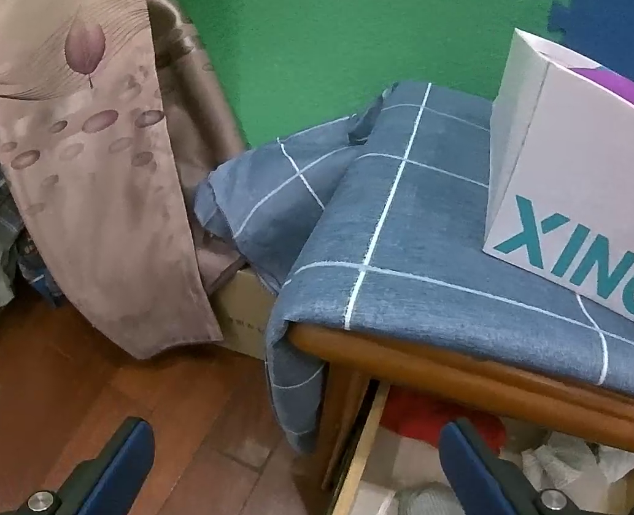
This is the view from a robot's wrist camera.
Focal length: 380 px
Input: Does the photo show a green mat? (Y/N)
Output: Y
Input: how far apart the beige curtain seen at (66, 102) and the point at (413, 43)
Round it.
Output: 47cm
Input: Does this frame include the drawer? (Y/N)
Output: Y
